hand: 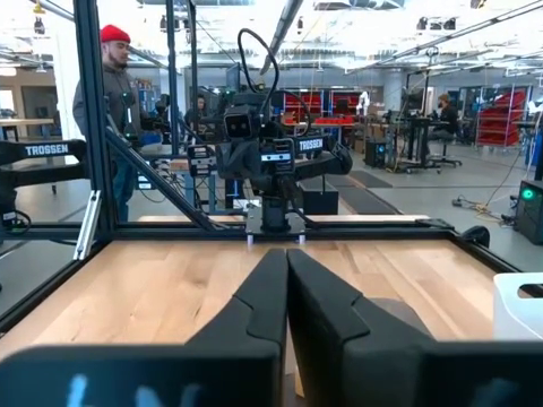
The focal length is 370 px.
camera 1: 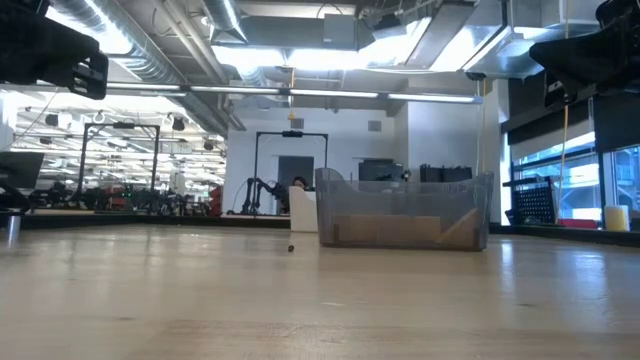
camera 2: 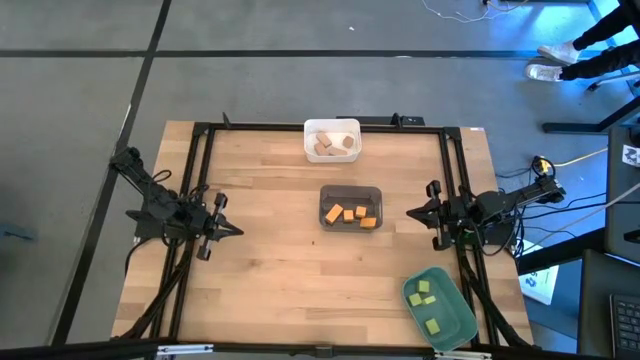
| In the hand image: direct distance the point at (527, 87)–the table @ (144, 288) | 6.30m |
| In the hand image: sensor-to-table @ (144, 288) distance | 0.56m |
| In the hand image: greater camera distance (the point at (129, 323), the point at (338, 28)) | the point at (338, 28) |
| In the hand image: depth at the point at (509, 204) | 4.16m |
